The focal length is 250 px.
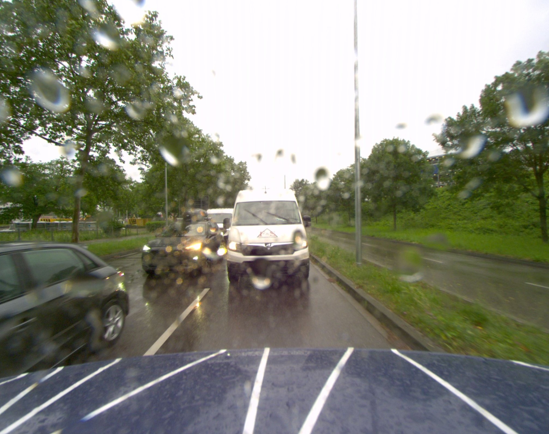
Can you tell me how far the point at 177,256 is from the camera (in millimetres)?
6642

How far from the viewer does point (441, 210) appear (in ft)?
98.9

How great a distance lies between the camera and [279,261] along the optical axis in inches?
212

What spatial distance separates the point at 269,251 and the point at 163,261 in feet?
10.1

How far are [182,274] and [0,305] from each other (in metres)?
4.76

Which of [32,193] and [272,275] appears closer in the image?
[272,275]

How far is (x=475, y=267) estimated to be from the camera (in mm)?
12202

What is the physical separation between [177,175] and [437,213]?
97.6 ft

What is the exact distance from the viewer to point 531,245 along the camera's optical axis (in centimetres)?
1278

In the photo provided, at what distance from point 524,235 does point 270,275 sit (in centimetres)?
1927

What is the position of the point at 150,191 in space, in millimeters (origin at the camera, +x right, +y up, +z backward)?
(-12895, 2620, -25348)

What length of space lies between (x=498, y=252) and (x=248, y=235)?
11758 millimetres

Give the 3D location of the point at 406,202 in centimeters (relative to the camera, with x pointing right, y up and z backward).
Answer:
(1310, 144, -2526)

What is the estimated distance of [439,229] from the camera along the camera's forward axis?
76.7ft

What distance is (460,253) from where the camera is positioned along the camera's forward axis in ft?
41.7

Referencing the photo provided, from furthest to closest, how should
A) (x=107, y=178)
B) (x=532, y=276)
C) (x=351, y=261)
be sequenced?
1. (x=107, y=178)
2. (x=532, y=276)
3. (x=351, y=261)

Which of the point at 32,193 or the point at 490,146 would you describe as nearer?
the point at 490,146

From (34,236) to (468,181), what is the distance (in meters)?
31.1

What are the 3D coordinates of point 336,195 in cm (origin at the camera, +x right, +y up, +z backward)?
(1012, 341, -4121)

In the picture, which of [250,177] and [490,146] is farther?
[250,177]

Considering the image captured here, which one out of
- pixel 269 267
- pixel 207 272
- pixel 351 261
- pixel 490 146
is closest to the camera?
pixel 269 267

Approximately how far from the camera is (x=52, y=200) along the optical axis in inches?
977

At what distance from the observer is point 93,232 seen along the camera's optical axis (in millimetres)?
28720
